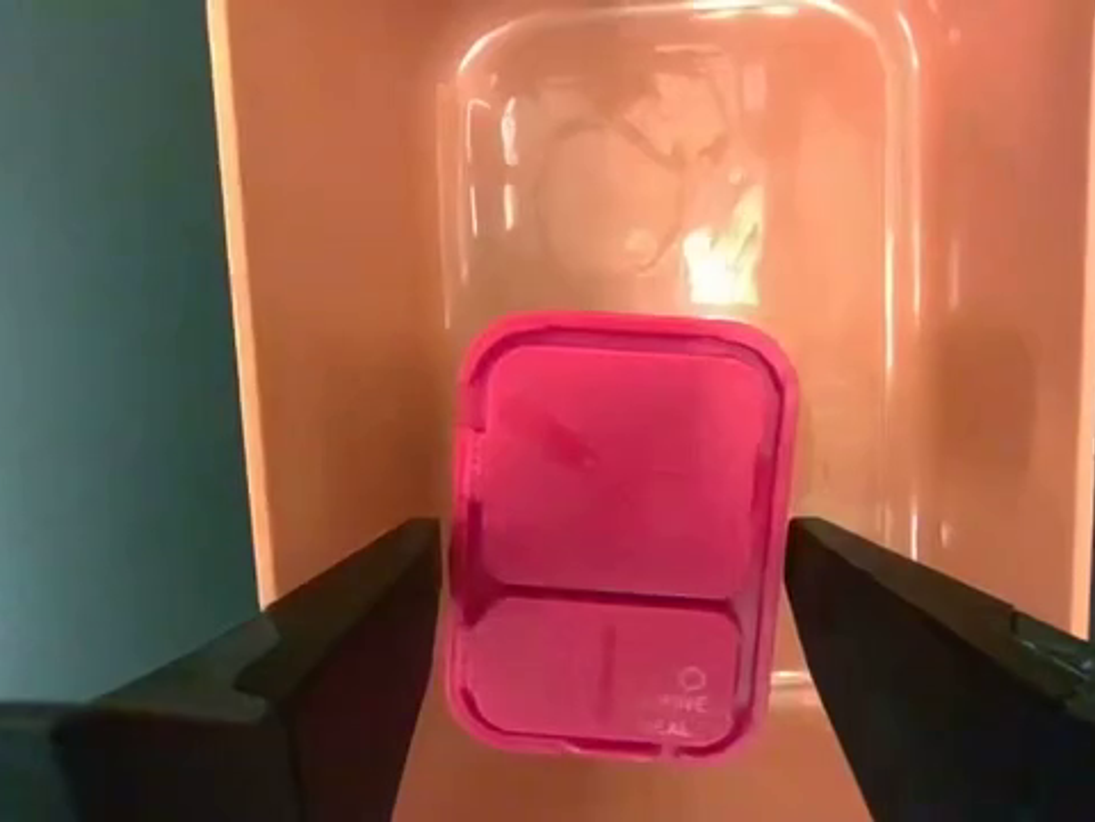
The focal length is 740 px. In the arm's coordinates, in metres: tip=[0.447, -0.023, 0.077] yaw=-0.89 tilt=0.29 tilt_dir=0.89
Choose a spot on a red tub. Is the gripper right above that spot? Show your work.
Red tub: pixel (617, 537)
Where the gripper would land: (617, 547)
Error right in the picture ≈ 0.000 m
Error up in the picture ≈ 0.003 m
Picture right, in the arm's axes = (cos(yaw), sin(yaw)) = (cos(-0.89), sin(-0.89)) = (0.629, -0.777)
Picture up, in the arm's axes = (-sin(yaw), cos(yaw)) = (0.777, 0.629)
Move = error right · picture right + error up · picture up = 0.000 · (0.629, -0.777) + 0.003 · (0.777, 0.629) = (0.002, 0.002) m
Goal = tip + move = (0.447, -0.023) + (0.002, 0.002) = (0.449, -0.021) m
Length of the move = √(0.002² + 0.002²) = 0.003 m
Lined up (within 0.02 m)? 0.003 < 0.02, so yes
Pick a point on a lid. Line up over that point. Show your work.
Lid: pixel (496, 569)
Where the gripper would land: (617, 547)
Error right in the picture ≈ -0.017 m
Error up in the picture ≈ -0.002 m
Picture right, in the arm's axes = (cos(yaw), sin(yaw)) = (cos(-0.89), sin(-0.89)) = (0.629, -0.777)
Picture up, in the arm's axes = (-sin(yaw), cos(yaw)) = (0.777, 0.629)
Move = error right · picture right + error up · picture up = -0.017 · (0.629, -0.777) + (-0.002) · (0.777, 0.629) = (-0.012, 0.012) m
Goal = tip + move = (0.447, -0.023) + (-0.012, 0.012) = (0.435, -0.011) m
Length of the move = √((-0.012)² + 0.012²) = 0.017 m
Lined up before the move (within 0.02 m)? 0.017 < 0.02, so yes
